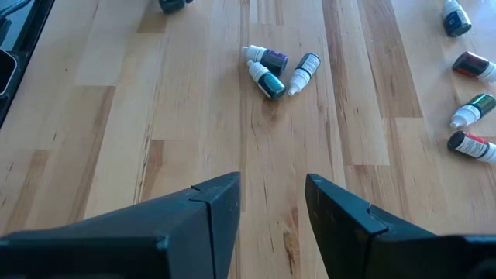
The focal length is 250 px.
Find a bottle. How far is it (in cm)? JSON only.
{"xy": [308, 64], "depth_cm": 24.7}
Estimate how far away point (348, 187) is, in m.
0.22
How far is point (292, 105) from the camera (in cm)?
25.0
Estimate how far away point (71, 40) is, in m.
0.27
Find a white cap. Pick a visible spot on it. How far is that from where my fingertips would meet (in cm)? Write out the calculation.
Where the fingertips would meet: at (277, 182), depth ≈ 10.9 cm
White cap: at (300, 77), depth ≈ 24.4 cm
Forward = object depth − fingertip depth = 24.4 − 10.9 = 13.5 cm
Right of the fingertips ≈ 3.5 cm
Down from the fingertips ≈ -7.9 cm
Distance = √(forward² + right² + down²) = √(13.5² + 3.5² + (-7.9)²) = 16.0 cm
